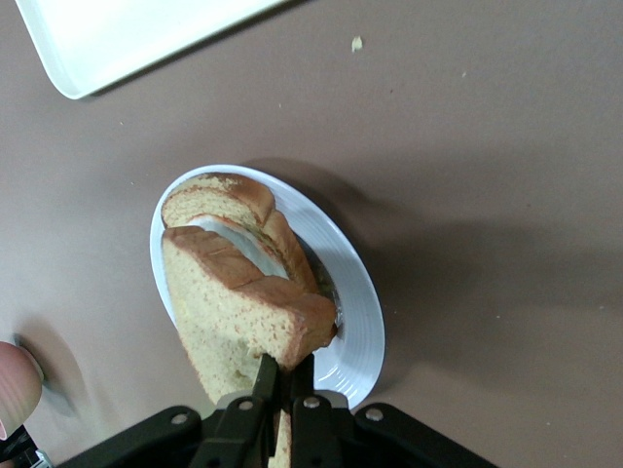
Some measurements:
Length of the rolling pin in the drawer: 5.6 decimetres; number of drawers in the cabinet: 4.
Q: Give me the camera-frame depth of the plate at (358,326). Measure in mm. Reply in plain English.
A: 240 millimetres, roughly.
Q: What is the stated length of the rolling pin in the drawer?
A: 5.6 decimetres
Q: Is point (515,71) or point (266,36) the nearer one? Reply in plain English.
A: Looks like point (515,71).
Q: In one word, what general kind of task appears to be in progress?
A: Manipulation
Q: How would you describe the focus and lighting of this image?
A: The image is slightly soft, with moderate lighting that casts diffuse shadows to the right.
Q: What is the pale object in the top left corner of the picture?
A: A white tray or rectangular dish
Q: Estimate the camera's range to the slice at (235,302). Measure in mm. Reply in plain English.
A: Roughly 157 millimetres.
